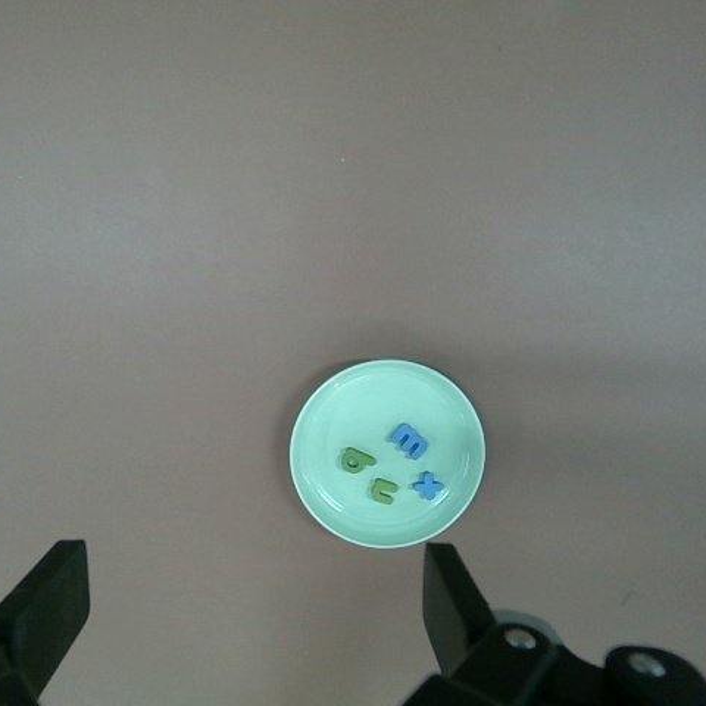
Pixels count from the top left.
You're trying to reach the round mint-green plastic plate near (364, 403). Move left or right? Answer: The round mint-green plastic plate is positioned to the gripper's right.
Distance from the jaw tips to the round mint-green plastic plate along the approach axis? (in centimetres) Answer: The forward distance from the fingertips along the approach axis to the round mint-green plastic plate is 43.6 cm.
